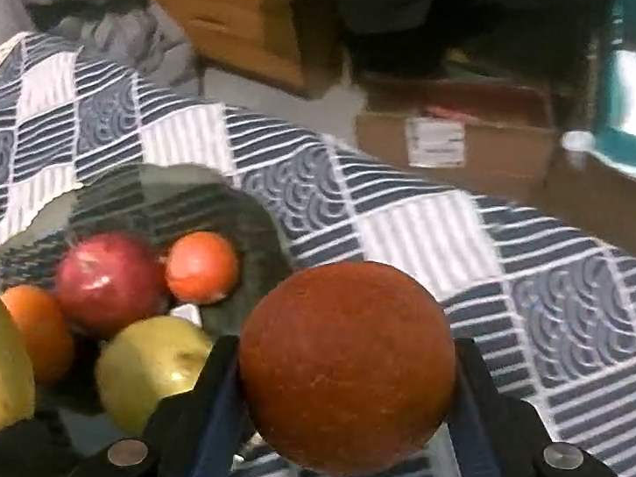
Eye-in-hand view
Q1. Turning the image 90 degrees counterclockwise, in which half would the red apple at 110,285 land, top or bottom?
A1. bottom

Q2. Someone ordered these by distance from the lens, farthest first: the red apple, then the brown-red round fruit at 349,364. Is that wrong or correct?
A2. correct

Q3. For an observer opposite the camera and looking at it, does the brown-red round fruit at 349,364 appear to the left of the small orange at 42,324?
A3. yes

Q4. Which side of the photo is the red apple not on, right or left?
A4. right

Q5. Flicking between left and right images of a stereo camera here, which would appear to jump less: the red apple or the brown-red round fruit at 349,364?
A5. the red apple

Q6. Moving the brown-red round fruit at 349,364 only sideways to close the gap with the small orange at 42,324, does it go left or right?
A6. left

